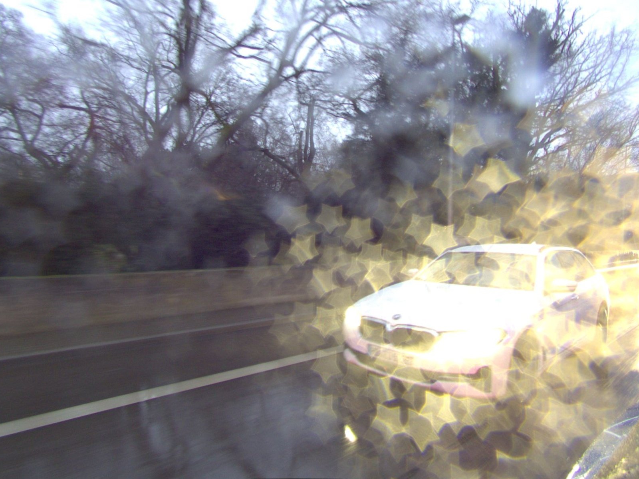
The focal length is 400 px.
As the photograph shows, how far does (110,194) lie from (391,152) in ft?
31.0

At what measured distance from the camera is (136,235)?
27.8 ft

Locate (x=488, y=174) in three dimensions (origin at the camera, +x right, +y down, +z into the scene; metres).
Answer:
(6.92, -2.57, 16.68)

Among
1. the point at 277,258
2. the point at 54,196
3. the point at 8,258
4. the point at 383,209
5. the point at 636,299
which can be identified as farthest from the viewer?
the point at 383,209

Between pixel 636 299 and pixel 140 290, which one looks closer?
pixel 140 290

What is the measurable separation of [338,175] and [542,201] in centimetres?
1769

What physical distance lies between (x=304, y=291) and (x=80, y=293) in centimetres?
448

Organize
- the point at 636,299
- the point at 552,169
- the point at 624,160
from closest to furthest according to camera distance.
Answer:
the point at 636,299 → the point at 552,169 → the point at 624,160

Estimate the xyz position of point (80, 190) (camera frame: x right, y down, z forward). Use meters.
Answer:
(-4.38, -0.87, 7.05)

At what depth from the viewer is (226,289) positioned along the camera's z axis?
7466 mm

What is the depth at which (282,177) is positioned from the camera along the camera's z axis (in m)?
22.6

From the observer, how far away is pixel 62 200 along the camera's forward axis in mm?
6750

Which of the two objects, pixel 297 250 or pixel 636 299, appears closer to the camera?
pixel 636 299

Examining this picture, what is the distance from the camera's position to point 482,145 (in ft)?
54.2

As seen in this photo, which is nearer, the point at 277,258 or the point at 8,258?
the point at 8,258

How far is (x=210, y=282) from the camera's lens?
7.25 meters

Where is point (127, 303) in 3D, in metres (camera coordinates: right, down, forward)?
(-3.10, 0.99, 6.25)

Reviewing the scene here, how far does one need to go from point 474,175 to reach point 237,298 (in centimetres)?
1264

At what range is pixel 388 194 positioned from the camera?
1266cm

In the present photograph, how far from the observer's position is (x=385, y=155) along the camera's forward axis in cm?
1381

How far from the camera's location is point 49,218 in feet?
21.7

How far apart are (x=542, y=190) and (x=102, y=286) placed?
976 inches

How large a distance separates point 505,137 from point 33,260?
1659 cm
